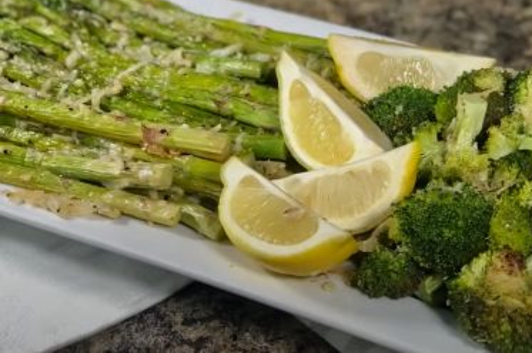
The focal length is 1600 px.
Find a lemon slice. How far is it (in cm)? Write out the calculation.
Pixel: (395, 66)
Edge pixels: (335, 63), (491, 66)
Size in the image = sqrt((491 - 335)^2 + (66 - 63)^2) = 156 px
True size: about 6.8 cm
Distance from the camera = focal length * true size / size in the image = 1600 * 6.8 / 156 = 69.7 cm
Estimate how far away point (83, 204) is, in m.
0.663
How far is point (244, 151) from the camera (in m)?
0.679
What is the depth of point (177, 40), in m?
0.749
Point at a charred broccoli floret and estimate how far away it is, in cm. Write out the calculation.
Pixel: (442, 227)
Edge pixels: (394, 236), (491, 215)
Size in the image = sqrt((491 - 394)^2 + (236 - 215)^2) = 99 px
True size: about 3.9 cm
Distance from the camera = focal length * true size / size in the image = 1600 * 3.9 / 99 = 63.0 cm
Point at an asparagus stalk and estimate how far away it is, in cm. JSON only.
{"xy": [187, 16], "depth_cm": 76.4}
